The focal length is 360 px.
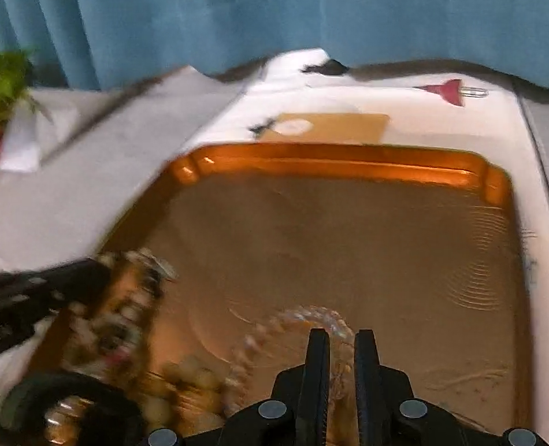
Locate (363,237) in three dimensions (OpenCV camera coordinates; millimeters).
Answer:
(50, 8, 194)

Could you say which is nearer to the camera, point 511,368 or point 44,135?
point 511,368

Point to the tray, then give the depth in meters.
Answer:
(337, 159), 0.241 meters

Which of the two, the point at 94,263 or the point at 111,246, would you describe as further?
the point at 111,246

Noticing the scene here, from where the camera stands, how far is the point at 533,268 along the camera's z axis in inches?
5.57

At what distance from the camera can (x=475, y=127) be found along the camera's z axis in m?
0.249

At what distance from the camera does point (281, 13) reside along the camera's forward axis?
16.12 inches

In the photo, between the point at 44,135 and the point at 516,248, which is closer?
the point at 516,248

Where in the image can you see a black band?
(65,433)

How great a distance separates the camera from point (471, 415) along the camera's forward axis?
10.5 centimetres

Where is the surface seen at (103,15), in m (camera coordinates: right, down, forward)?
(-0.287, -0.328, 0.452)

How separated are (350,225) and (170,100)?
1.287 ft

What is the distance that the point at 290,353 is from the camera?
0.492 ft

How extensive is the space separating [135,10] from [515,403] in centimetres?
63.8

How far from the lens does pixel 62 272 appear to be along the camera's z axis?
0.177 m

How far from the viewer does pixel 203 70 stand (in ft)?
1.541

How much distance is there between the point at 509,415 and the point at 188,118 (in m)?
0.418

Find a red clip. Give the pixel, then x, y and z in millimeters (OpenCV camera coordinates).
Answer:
(444, 92), at (162, -133, 308)

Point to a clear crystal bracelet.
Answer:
(279,326)

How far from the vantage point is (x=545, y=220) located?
161 millimetres

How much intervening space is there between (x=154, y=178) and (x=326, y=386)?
227 millimetres
